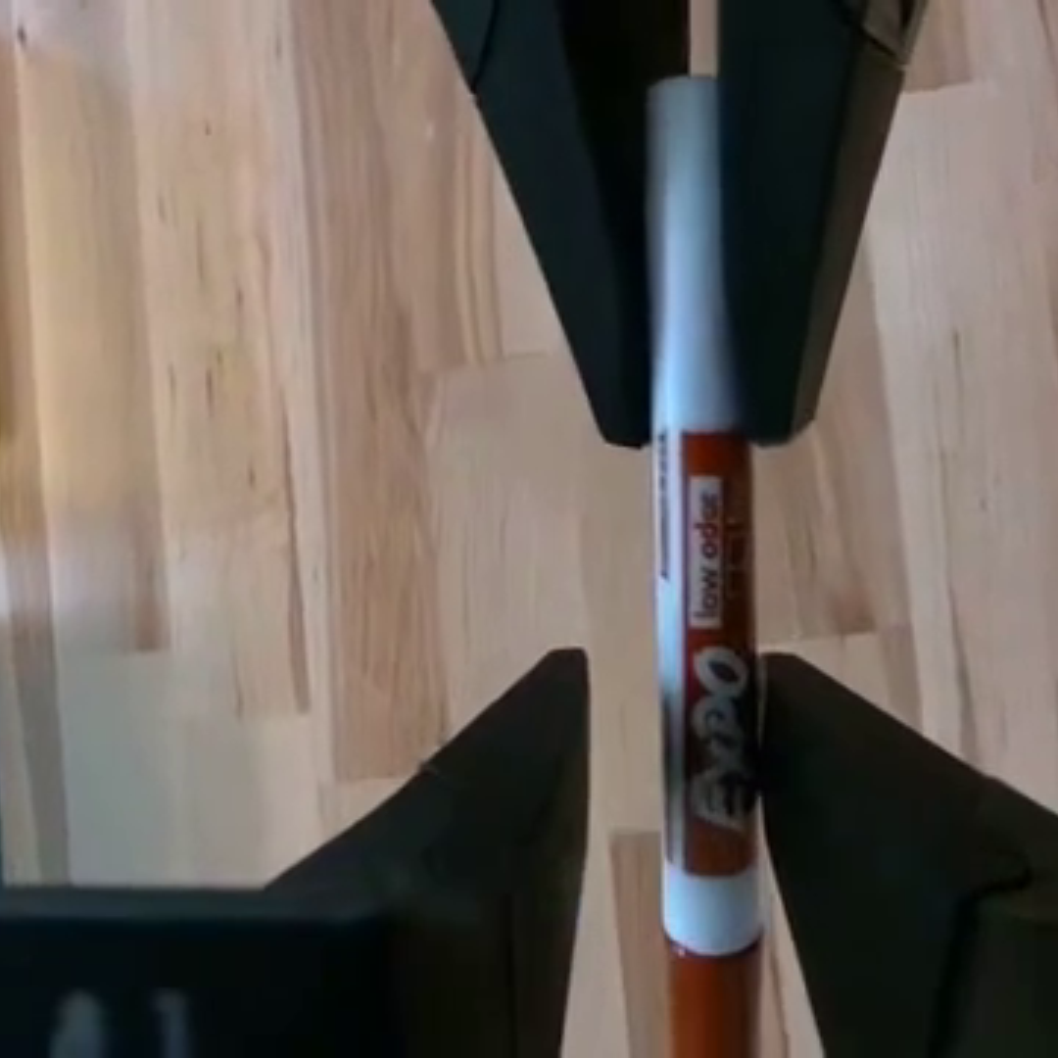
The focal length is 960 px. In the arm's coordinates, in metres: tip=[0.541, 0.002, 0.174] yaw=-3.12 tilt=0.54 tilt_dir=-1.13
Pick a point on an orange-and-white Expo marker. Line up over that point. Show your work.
Orange-and-white Expo marker: pixel (703, 636)
Going straight down, the gripper lands at: (687, 704)
Gap right in the image ≈ 0.004 m
Gap up in the image ≈ 0.007 m
Image right, in the arm's axes = (cos(yaw), sin(yaw)) = (cos(-3.12), sin(-3.12)) = (-1.000, -0.022)
Image up, in the arm's axes = (-sin(yaw), cos(yaw)) = (0.022, -1.000)
Move = gap right × image right + gap up × image up = 0.004 × (-1.000, -0.022) + 0.007 × (0.022, -1.000) = (-0.004, -0.007) m
New position = tip + move = (0.541, 0.002) + (-0.004, -0.007) = (0.537, -0.005) m
Length of the move = √((-0.004)² + (-0.007)²) = 0.008 m
Lined up to begin with (within 0.02 m)? 0.008 < 0.02, so yes
